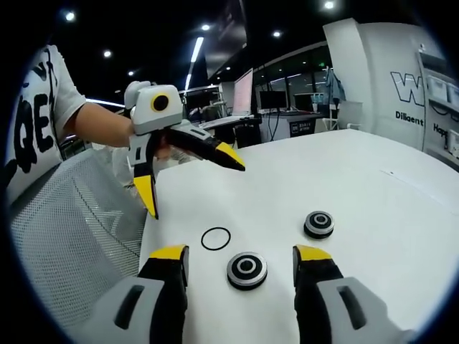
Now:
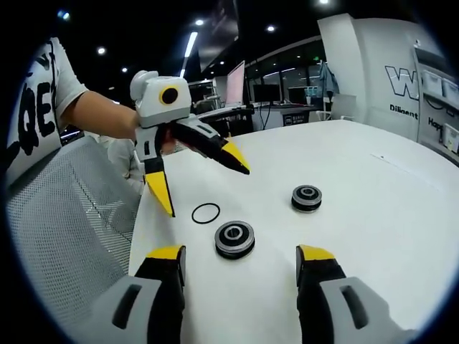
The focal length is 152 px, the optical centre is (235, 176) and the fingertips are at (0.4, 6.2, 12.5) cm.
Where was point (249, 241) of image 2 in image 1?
[262, 275]
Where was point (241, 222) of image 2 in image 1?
[253, 253]
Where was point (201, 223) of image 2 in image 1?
[211, 249]
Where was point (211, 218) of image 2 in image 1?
[222, 245]
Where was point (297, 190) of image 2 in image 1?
[310, 217]
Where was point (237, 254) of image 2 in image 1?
[250, 287]
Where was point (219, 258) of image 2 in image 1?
[232, 289]
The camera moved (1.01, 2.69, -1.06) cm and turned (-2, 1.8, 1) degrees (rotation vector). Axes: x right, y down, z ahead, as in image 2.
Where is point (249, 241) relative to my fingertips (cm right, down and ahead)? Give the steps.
Same point in image 1: (262, 275)
Lens distortion: too large to triangulate
Depth by eye ≈ 13.8 cm
Right of the camera ≈ 1.4 cm
Down from the camera ≈ 6.4 cm
Offset = (right, down, depth) − fingertips = (1.4, 6.4, 13.8) − (0.4, 6.2, 12.5) = (1.0, 0.2, 1.3) cm
Between the fingers? maybe
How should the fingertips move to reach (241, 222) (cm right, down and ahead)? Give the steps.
Same point in image 1: (253, 253)
Lens distortion: too large to triangulate
Depth by eye ≈ 16.2 cm
Right of the camera ≈ 0.6 cm
Down from the camera ≈ 5.1 cm
Offset = (right, down, depth) − fingertips = (0.6, 5.1, 16.2) − (0.4, 6.2, 12.5) = (0.2, -1.1, 3.7) cm
Between the fingers? no
